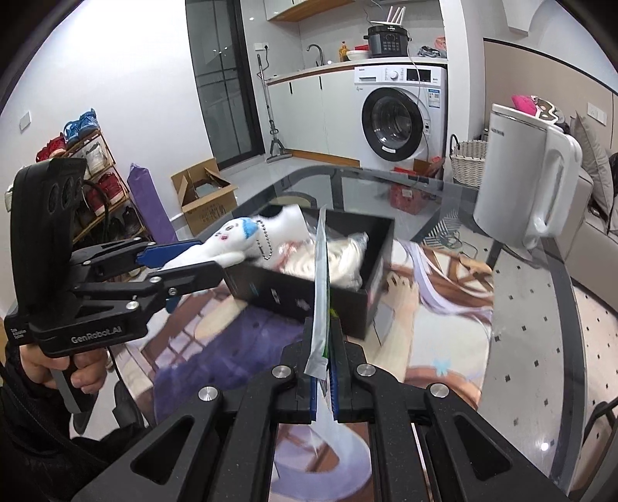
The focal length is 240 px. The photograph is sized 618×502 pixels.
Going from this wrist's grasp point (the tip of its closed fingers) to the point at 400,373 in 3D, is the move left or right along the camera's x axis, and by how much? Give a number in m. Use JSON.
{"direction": "right", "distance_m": 0.074}

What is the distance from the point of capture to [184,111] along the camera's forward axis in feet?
3.52

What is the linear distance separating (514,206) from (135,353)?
60.1 centimetres

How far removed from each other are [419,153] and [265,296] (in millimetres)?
1339

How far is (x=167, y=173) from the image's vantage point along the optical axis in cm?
122.2

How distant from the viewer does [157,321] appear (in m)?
0.27

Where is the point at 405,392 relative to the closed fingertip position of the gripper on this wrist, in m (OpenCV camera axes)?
(0.028, 0.006, -0.059)

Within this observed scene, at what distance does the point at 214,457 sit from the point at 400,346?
204 mm

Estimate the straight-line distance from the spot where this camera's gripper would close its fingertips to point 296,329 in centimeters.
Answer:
12.7

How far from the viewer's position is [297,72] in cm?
152.6

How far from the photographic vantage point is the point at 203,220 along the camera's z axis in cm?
126.1

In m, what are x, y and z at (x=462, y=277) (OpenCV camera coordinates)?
(0.186, 0.014, 0.272)

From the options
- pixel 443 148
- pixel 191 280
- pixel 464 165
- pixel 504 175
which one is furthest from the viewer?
pixel 443 148

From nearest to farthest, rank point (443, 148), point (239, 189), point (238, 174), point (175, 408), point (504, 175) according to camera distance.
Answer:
point (175, 408) < point (504, 175) < point (443, 148) < point (239, 189) < point (238, 174)

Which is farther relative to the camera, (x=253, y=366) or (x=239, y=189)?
(x=239, y=189)

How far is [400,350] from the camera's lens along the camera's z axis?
0.707ft

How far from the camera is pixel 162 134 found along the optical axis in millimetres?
1061

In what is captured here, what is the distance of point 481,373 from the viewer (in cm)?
17.6

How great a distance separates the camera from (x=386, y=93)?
41.43 inches

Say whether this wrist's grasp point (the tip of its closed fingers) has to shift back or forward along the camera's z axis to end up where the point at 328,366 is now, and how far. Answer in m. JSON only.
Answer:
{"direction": "back", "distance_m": 0.042}

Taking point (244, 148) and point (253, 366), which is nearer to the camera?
point (253, 366)

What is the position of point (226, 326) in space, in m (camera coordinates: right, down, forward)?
(-0.113, 0.071, 0.261)

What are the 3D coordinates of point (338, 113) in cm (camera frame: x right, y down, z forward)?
(13.9, -119.1, 155.5)

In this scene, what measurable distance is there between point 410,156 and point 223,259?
1354 millimetres

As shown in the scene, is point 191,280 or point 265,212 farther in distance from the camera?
point 265,212

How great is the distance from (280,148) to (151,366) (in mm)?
2474

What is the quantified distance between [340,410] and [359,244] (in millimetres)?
172
